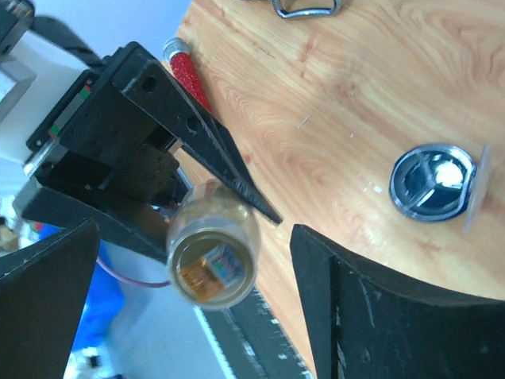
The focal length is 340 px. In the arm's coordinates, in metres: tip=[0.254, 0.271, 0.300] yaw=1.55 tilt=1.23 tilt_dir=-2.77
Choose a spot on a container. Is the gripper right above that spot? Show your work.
Container: at (213, 240)
Spot straight below the gripper: (205, 228)
Offset right in the image ≈ 0.004 m
Offset up in the image ≈ -0.005 m
Image right, in the arm's axes = (cos(yaw), sin(yaw)) = (cos(1.55), sin(1.55)) = (0.021, 1.000)
Image up, in the arm's axes = (-sin(yaw), cos(yaw)) = (-1.000, 0.021)
Move = offset right × image right + offset up × image up = 0.004 × (0.021, 1.000) + (-0.005) × (-1.000, 0.021) = (0.005, 0.004) m
Goal = tip + move = (0.254, 0.271) + (0.005, 0.004) = (0.259, 0.275) m
Distance to move = √(0.005² + 0.004²) = 0.006 m
Lined up (within 0.02 m)? 0.006 < 0.02, so yes
